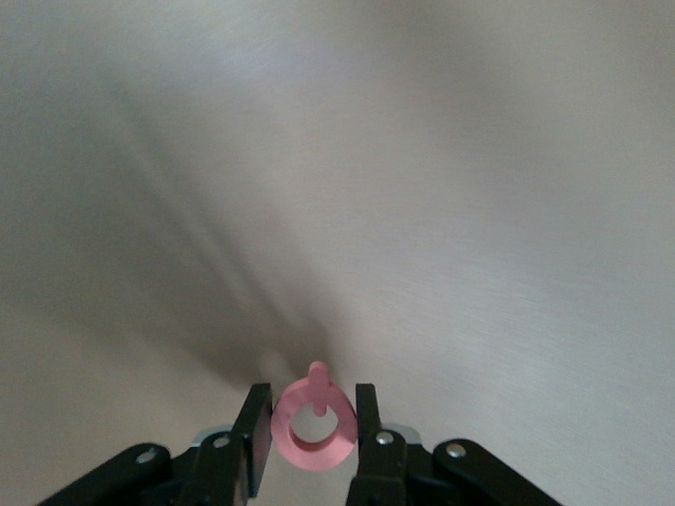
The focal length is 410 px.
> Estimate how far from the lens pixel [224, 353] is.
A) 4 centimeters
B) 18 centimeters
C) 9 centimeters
B
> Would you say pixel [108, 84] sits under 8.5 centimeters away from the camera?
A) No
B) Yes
A
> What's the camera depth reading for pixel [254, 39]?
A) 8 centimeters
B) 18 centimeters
B
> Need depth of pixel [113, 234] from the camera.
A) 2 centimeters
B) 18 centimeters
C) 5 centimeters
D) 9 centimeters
B
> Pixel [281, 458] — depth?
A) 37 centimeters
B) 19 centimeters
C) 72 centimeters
B
